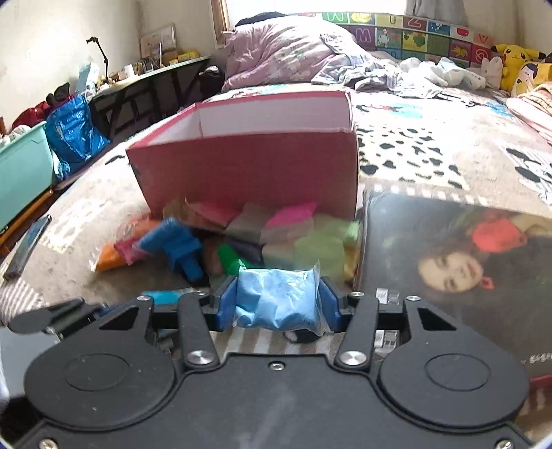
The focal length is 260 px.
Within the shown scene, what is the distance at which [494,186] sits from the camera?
29.5cm

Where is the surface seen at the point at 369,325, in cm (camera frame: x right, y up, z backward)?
(2.8, -3.1, -7.0)

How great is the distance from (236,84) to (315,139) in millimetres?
1083

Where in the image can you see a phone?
(28, 247)

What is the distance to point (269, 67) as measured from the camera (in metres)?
1.04

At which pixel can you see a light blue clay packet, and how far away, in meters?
(278, 299), 0.116 meters

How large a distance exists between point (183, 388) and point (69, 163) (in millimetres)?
1323

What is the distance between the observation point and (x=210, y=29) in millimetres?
1448

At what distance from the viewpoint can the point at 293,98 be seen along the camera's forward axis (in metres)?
0.38

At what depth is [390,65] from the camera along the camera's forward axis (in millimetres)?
907

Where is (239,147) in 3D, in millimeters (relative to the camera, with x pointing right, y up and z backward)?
(-36, 71, -237)

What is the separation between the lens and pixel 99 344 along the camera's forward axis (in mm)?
51

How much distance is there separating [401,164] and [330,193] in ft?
0.65

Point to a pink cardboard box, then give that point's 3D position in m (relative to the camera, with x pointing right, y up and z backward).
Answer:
(248, 169), at (-0.028, 0.052, -0.248)

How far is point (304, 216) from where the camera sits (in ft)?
0.72

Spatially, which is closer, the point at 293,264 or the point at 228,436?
the point at 228,436

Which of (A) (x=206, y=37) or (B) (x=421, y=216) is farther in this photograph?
(A) (x=206, y=37)

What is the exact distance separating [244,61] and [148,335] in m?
1.34

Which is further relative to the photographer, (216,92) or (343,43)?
(216,92)

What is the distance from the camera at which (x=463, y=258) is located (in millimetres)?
177

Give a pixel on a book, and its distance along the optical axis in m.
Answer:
[449,259], 0.181 m
